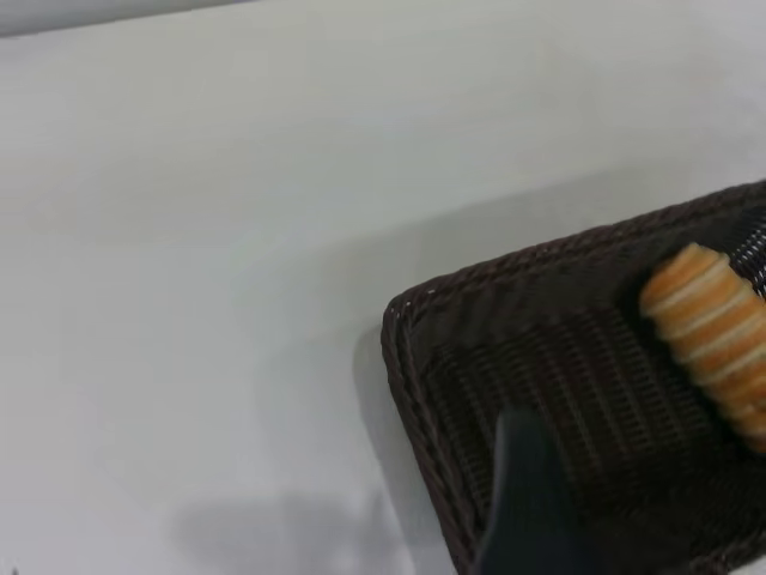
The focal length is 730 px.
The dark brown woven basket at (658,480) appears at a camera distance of 48 centimeters.
